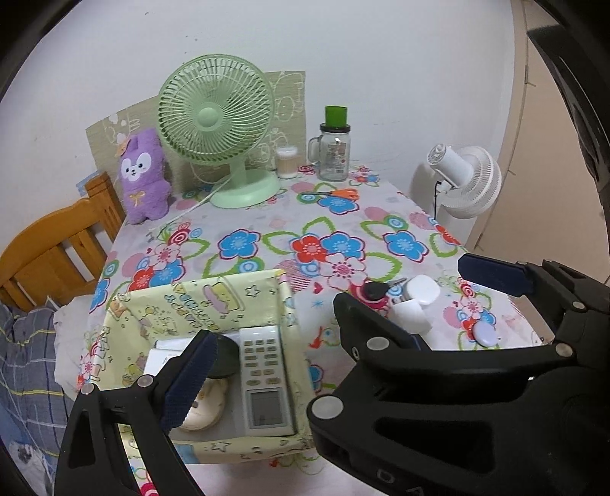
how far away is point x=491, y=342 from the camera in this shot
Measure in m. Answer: Maybe 0.234 m.
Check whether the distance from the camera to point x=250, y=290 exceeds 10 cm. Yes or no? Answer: yes
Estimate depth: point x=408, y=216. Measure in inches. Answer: The camera is 17.6 in from point x=408, y=216.
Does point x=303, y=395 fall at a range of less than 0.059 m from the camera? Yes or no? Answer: no
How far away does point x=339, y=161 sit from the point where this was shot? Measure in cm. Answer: 51.4 cm or so.
